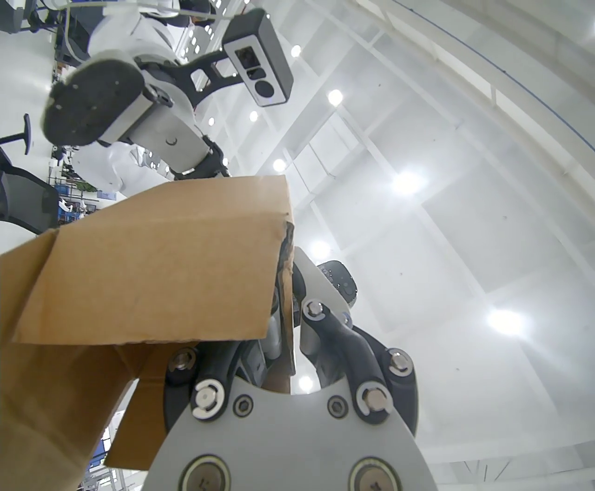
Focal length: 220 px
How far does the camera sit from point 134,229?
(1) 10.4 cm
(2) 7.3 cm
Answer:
2
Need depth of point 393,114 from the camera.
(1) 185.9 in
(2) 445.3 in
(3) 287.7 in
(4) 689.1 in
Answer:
1
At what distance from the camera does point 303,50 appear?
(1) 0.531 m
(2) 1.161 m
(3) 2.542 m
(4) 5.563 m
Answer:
4
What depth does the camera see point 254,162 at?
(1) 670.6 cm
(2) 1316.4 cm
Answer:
1
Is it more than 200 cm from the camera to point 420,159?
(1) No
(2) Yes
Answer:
2
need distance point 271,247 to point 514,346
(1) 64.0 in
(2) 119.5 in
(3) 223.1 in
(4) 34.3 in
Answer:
3
